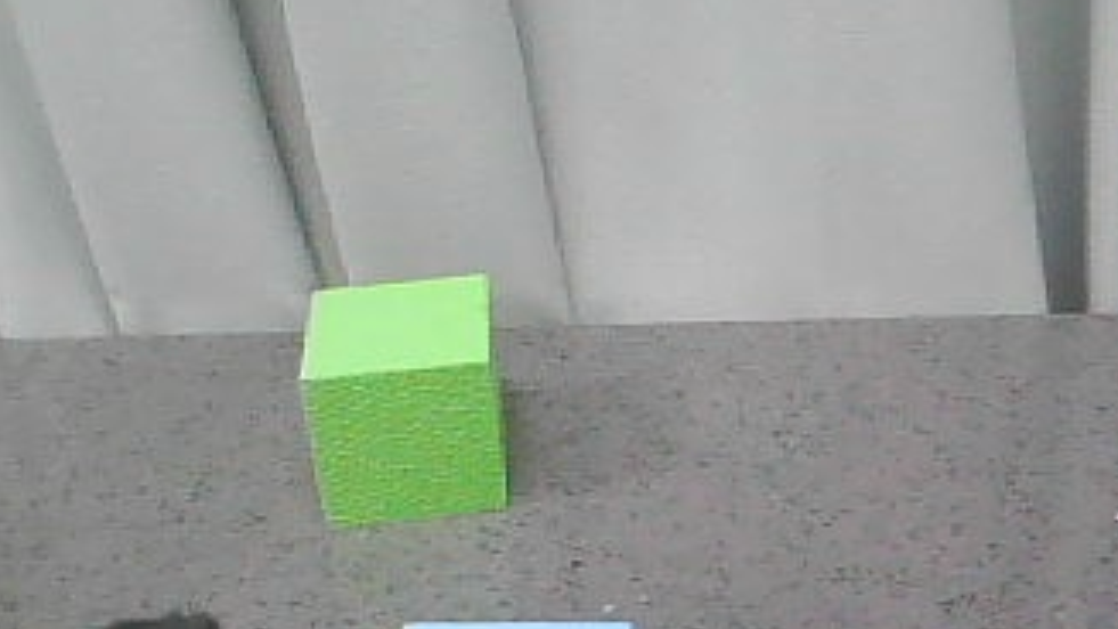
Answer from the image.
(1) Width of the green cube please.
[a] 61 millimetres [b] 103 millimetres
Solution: [a]
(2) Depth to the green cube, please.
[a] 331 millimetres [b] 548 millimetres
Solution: [b]
